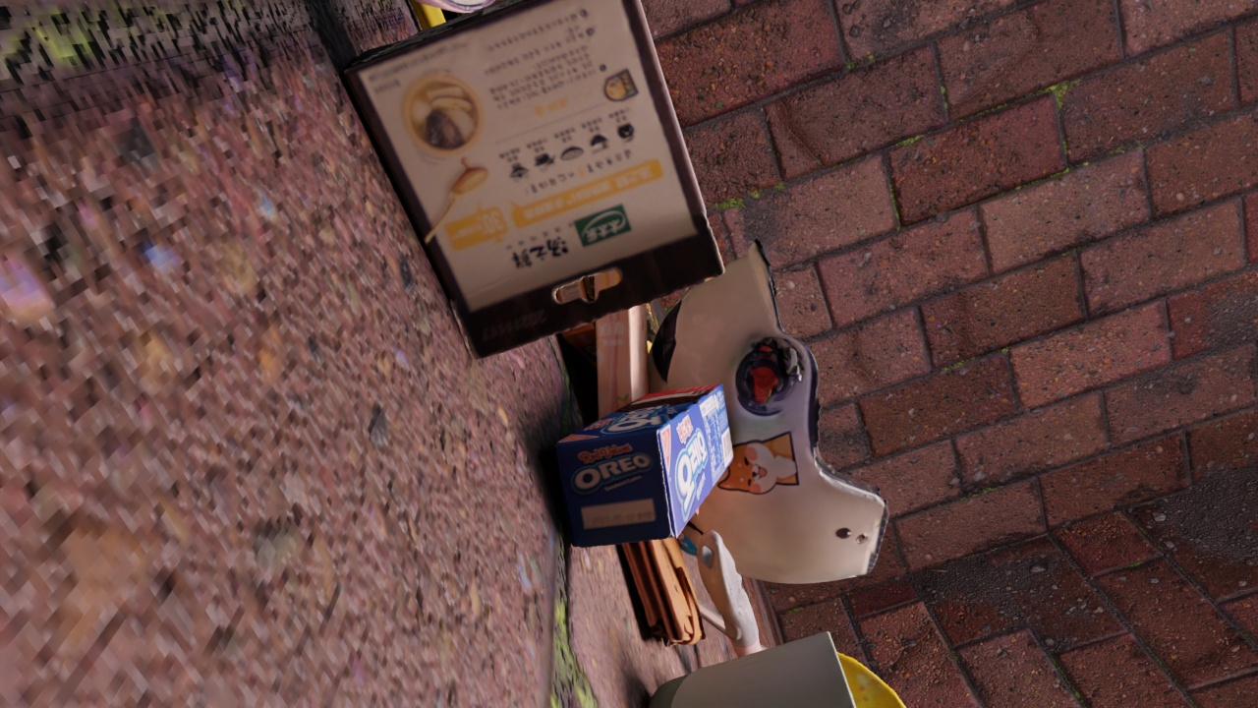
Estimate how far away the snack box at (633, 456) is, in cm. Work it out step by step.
Endpoints: (560, 481), (732, 454)
Actual span ≈ 10.2 cm
Apparent span = sqrt((732 - 560)^2 + (481 - 454)^2) = 174 px
Focal length ≈ 900 px
Depth = focal length * actual span / apparent span = 900 * 10.2 / 174 = 52.8 cm
